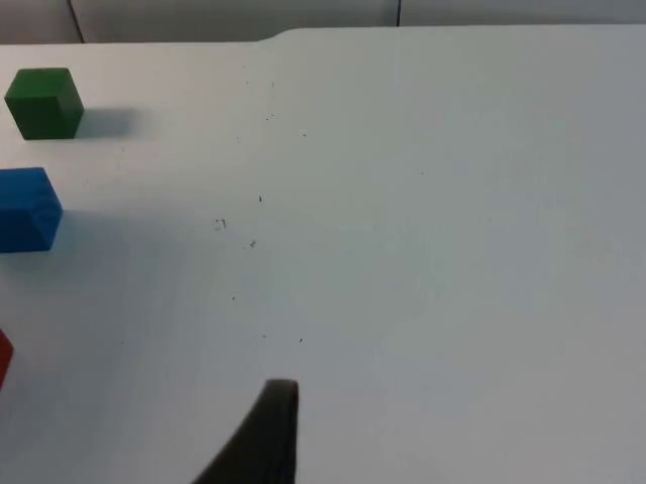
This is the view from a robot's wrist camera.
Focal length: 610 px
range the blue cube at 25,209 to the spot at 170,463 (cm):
23
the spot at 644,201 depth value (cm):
54
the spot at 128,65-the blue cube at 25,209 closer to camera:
blue cube at 25,209
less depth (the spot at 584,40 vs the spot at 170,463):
spot at 170,463
